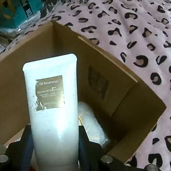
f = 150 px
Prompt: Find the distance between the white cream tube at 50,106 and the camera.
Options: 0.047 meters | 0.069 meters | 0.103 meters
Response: 0.103 meters

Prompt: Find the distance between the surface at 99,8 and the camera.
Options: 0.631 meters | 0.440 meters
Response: 0.440 meters

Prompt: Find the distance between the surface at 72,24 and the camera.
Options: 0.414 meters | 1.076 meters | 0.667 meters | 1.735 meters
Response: 0.414 meters

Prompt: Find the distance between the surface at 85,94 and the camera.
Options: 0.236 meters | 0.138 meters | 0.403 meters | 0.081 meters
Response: 0.236 meters

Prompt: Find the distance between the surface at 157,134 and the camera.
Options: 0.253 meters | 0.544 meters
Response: 0.253 meters

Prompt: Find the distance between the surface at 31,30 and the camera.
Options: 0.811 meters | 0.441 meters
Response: 0.441 meters

